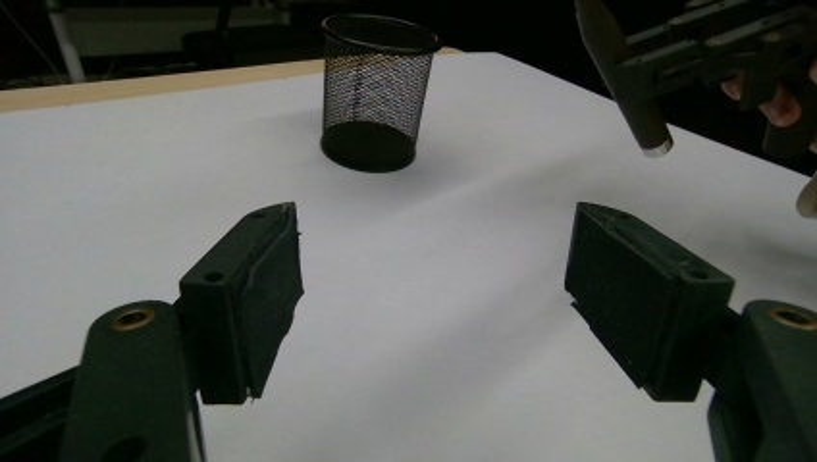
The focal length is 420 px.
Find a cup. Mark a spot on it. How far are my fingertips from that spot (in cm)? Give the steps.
Where the fingertips would meet: at (445, 238), depth ≈ 11.2 cm
Cup: at (376, 93), depth ≈ 30.0 cm
Forward = object depth - fingertip depth = 30.0 - 11.2 = 18.8 cm
Right of the fingertips ≈ -3.3 cm
Down from the fingertips ≈ -10.1 cm
Straight-line distance = sqrt(forward^2 + right^2 + down^2) = sqrt(18.8^2 + (-3.3)^2 + (-10.1)^2) = 21.6 cm
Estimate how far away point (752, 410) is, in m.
0.064
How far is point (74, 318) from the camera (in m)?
0.196
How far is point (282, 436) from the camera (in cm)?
17.1
